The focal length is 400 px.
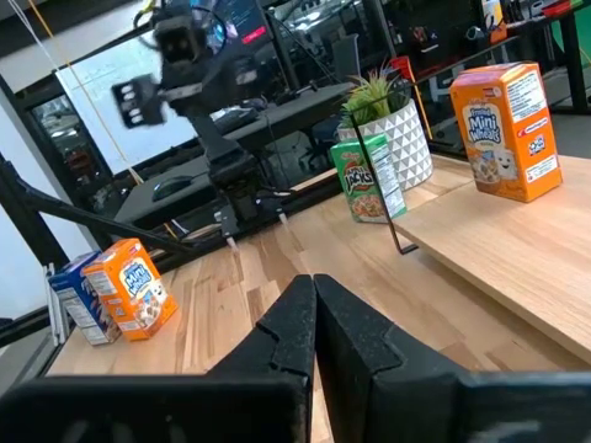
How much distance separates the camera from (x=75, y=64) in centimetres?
262.9

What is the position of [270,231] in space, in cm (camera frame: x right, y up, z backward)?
(-4.8, -2.0, -74.6)

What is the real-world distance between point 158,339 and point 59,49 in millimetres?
2878

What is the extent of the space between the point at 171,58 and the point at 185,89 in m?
0.044

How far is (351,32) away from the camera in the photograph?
2.704 metres

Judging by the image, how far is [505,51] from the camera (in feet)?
7.271

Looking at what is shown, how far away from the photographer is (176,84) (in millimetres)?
488

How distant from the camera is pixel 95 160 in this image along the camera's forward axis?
2761mm

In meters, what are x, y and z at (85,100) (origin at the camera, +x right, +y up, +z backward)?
(-1.455, 0.839, -2.691)

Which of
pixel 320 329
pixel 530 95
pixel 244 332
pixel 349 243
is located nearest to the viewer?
pixel 320 329

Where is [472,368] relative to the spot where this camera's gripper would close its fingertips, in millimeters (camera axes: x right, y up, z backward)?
(127, -91, -195)

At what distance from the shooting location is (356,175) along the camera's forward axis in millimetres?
585

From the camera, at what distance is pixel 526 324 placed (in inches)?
12.67

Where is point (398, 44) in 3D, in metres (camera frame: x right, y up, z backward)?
(0.573, 0.991, -2.269)

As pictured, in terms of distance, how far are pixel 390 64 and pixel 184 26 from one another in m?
2.040

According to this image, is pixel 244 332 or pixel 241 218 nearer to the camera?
pixel 244 332

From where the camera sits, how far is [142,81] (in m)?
0.468

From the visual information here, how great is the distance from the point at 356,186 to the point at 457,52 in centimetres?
195.6

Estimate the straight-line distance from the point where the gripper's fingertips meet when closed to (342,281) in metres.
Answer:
0.386

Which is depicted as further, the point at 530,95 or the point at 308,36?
the point at 308,36

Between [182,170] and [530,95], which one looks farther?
[182,170]

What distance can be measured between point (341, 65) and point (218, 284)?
2.265 meters

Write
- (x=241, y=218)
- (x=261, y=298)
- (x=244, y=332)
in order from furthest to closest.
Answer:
(x=241, y=218)
(x=261, y=298)
(x=244, y=332)

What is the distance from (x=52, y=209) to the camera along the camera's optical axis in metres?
0.697

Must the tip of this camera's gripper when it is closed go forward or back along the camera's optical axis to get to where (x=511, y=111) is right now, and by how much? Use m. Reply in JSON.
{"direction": "forward", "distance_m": 0.260}

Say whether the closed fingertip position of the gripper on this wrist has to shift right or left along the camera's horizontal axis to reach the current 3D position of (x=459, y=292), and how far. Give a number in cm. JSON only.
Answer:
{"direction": "right", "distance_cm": 15.1}

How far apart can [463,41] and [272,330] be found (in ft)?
8.043
